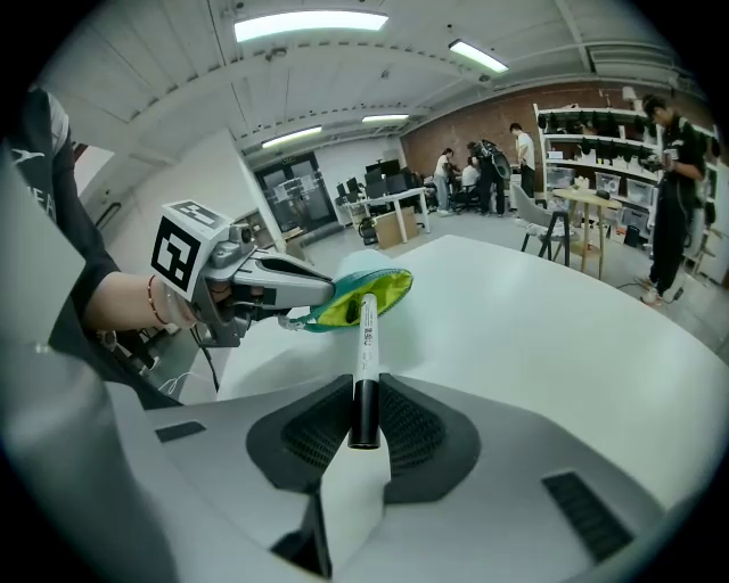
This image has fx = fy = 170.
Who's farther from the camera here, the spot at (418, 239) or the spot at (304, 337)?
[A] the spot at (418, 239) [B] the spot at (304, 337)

[A] the spot at (418, 239)

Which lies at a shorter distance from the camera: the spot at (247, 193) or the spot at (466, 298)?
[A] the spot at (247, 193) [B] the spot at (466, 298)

[B] the spot at (466, 298)

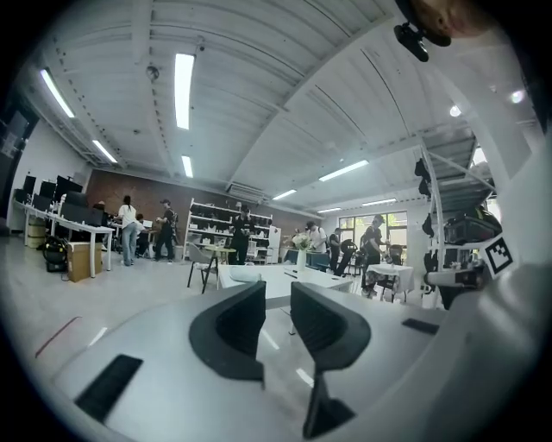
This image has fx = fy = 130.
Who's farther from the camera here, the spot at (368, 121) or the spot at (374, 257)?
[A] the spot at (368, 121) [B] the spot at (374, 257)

[B] the spot at (374, 257)

